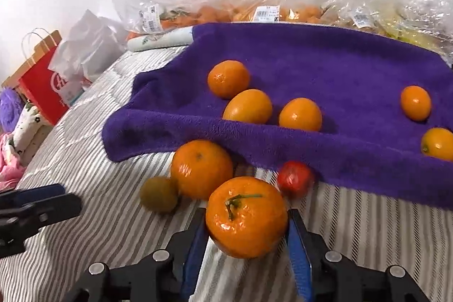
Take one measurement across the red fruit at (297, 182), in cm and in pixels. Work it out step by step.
Real size ≈ 2.2 cm
Endpoints: (279, 170), (308, 189)
Size in pixels = √((308 − 279)² + (189 − 170)²) = 35 px
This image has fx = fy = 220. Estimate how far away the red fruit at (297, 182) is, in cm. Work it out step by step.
Distance from the camera = focal length × real size / size in pixels = 220 × 2.2 / 35 = 13.8 cm
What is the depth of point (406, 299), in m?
0.050
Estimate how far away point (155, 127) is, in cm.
16.4
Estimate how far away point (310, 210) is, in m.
0.138
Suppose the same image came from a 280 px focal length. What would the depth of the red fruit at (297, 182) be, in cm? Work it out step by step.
Distance from the camera = focal length × real size / size in pixels = 280 × 2.2 / 35 = 17.6 cm
